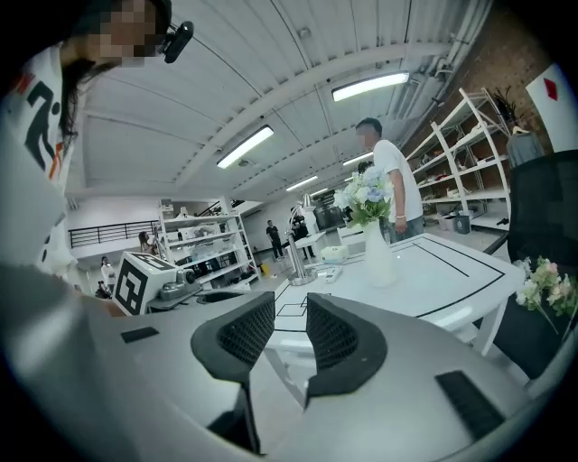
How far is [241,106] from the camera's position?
1.50 metres

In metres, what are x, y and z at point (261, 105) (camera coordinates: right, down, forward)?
(-0.401, -1.641, 1.499)

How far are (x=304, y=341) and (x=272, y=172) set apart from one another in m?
4.17

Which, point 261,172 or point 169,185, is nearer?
point 169,185

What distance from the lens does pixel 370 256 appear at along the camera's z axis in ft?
1.17

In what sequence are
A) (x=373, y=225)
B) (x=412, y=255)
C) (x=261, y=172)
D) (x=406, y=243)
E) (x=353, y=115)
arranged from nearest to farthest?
(x=373, y=225) < (x=412, y=255) < (x=406, y=243) < (x=353, y=115) < (x=261, y=172)

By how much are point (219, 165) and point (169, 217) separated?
1.40 metres

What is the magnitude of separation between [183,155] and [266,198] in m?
3.12

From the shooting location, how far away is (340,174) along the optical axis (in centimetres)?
474.1

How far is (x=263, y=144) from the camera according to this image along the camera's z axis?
8.584 feet

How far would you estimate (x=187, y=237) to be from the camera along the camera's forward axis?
2.51 metres

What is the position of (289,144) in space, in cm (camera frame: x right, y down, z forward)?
(-3.0, -186.6, 292.6)

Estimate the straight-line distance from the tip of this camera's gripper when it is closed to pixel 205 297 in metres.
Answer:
0.13

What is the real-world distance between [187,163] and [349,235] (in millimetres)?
3111

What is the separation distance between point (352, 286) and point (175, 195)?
378.9 centimetres

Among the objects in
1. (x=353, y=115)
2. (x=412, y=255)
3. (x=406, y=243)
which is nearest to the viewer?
(x=412, y=255)

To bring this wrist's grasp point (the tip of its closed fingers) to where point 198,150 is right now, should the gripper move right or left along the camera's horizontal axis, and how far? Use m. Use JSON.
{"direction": "left", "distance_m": 1.644}

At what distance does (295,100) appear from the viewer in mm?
1682

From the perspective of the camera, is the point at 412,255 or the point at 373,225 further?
the point at 412,255

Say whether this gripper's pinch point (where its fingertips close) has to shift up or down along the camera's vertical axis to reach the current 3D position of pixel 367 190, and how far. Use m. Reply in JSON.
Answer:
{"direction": "up", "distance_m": 0.136}

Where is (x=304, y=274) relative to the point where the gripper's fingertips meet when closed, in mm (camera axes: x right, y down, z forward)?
(74, 186, 519)

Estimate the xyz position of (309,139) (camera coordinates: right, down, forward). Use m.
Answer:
(0.439, -2.019, 2.915)

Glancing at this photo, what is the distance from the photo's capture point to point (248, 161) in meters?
2.42

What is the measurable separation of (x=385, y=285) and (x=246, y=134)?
108.87 inches

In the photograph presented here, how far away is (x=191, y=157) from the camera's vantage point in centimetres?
208.5

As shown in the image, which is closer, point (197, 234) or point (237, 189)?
point (197, 234)

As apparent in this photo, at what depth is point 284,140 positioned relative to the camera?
2.71 m
